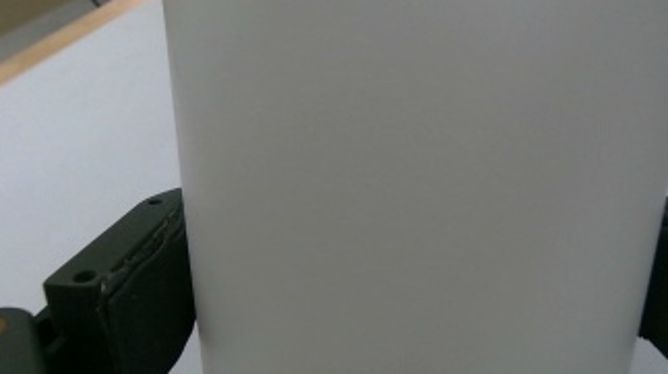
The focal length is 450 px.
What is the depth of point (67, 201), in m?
0.229
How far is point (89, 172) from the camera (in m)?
0.243
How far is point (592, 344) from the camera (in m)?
0.069
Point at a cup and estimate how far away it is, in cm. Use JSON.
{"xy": [427, 201], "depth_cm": 5.8}
